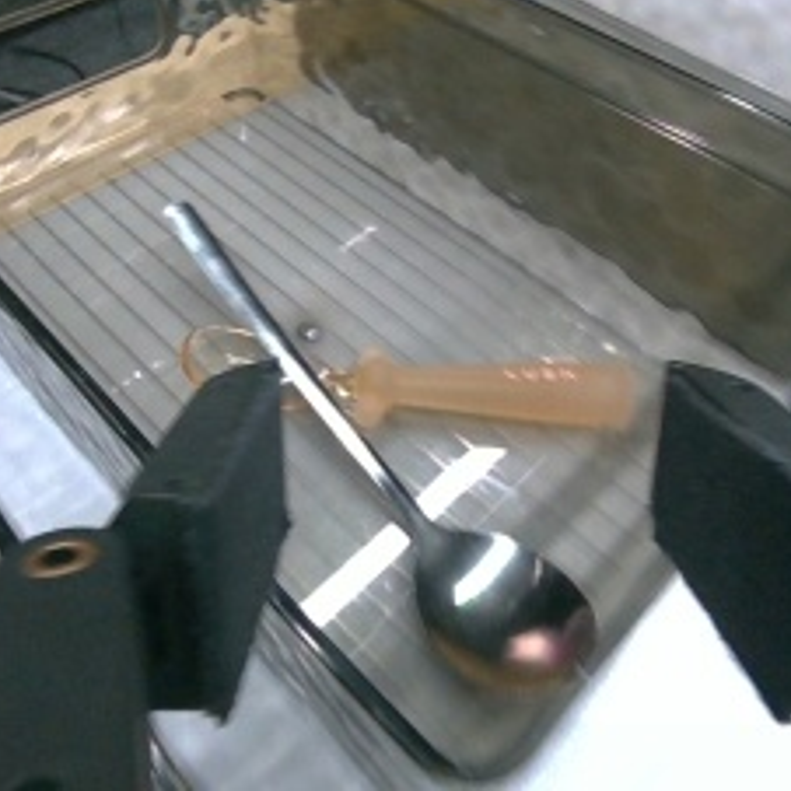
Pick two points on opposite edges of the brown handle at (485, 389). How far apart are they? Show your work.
True span ≈ 8.3 cm
Edges: (351, 388), (635, 392)
Span in the image = √((635 − 351)² + (392 − 388)²) = 284 px
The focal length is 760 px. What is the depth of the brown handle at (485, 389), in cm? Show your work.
Depth = focal length × true span / span in the image = 760 × 8.3 / 284 = 22.2 cm
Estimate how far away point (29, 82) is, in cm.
26.2
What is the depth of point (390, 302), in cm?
25.6
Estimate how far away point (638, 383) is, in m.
0.24
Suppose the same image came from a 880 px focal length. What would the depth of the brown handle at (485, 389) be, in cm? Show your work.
Depth = focal length × true span / span in the image = 880 × 8.3 / 284 = 25.7 cm
